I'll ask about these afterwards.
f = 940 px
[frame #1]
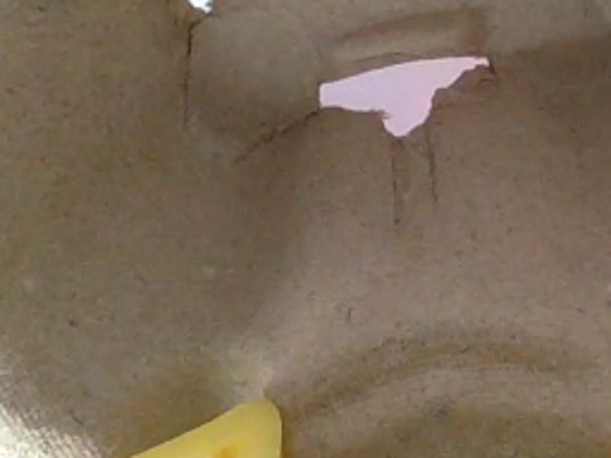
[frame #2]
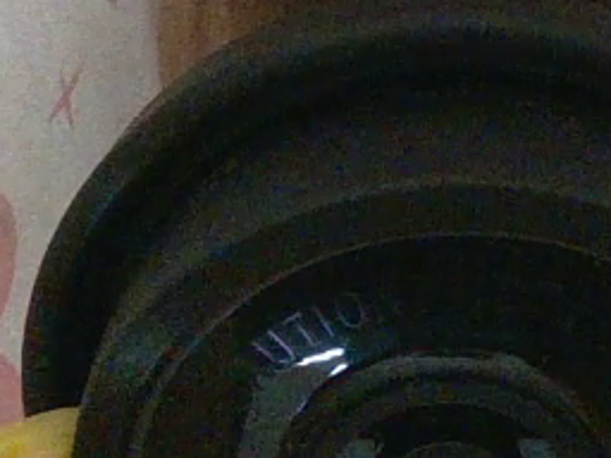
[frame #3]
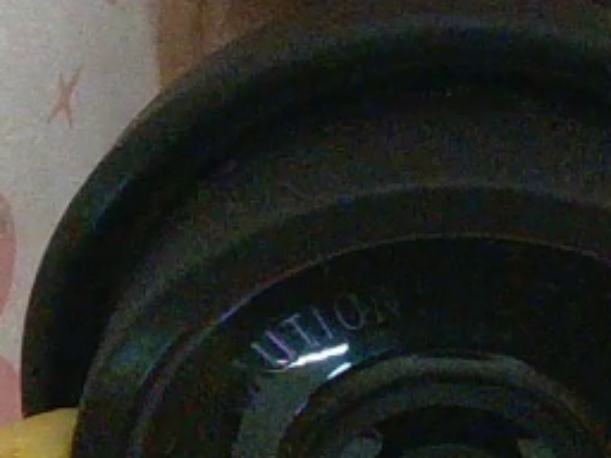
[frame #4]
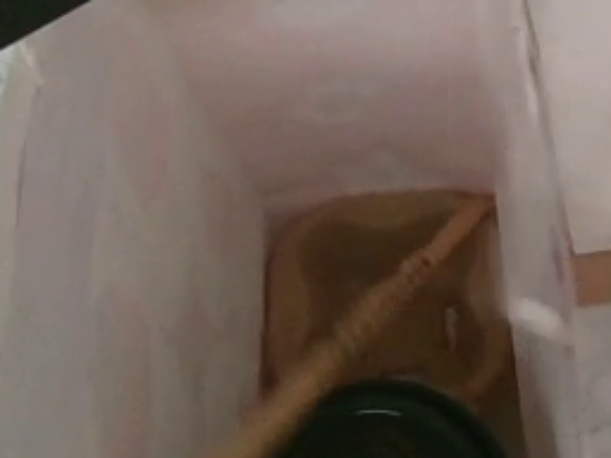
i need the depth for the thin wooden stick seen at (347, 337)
Close to 0.436 meters.
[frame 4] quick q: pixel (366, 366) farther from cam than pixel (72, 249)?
Yes
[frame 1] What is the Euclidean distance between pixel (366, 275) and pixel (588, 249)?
Looks like 0.023 meters.
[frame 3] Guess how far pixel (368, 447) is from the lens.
0.077 meters, roughly.
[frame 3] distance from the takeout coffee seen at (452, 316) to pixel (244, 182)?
Just about 0.020 meters.
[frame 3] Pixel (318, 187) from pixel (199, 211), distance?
Approximately 0.013 meters.
